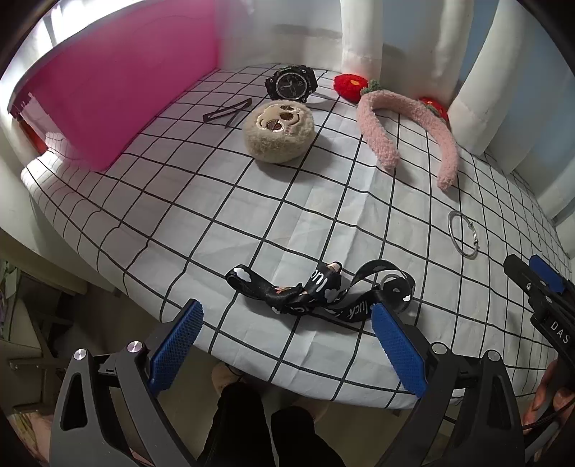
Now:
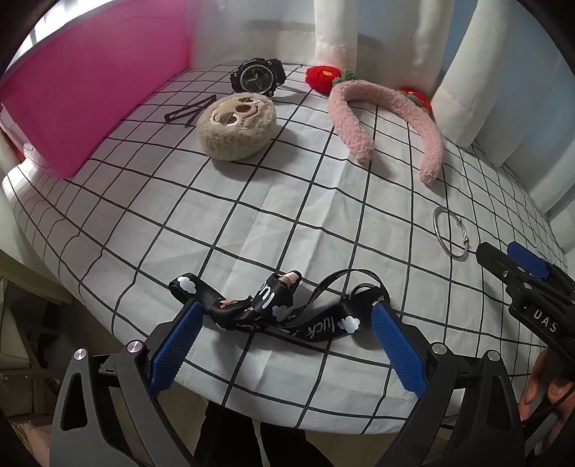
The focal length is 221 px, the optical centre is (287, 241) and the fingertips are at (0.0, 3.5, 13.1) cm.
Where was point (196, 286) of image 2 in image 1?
[250, 276]
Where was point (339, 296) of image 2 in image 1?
[370, 284]
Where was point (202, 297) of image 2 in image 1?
[257, 285]
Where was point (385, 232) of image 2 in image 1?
[407, 231]
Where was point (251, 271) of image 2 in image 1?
[298, 262]
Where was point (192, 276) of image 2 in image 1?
[244, 266]
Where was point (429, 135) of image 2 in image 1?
[446, 144]
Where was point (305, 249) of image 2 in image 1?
[343, 244]
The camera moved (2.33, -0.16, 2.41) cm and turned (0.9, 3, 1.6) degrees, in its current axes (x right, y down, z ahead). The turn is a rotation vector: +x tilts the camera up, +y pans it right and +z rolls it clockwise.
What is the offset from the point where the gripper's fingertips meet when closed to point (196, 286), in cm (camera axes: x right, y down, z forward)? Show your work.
Same point in image 1: (250, 276)
Lens distortion: too large to triangulate
Estimated depth ≈ 12.1 cm
Right of the camera ≈ -5.4 cm
Down from the camera ≈ 2.7 cm
Offset = (right, down, depth) - fingertips = (-5.4, 2.7, 12.1) - (0.0, 3.5, 13.1) = (-5.4, -0.8, -1.0) cm
Between the fingers? no
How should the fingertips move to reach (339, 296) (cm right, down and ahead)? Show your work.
Same point in image 1: (370, 284)
Lens distortion: too large to triangulate
Estimated depth ≈ 13.8 cm
Right of the camera ≈ 3.3 cm
Down from the camera ≈ 3.6 cm
Offset = (right, down, depth) - fingertips = (3.3, 3.6, 13.8) - (0.0, 3.5, 13.1) = (3.3, 0.1, 0.7) cm
Between the fingers? maybe
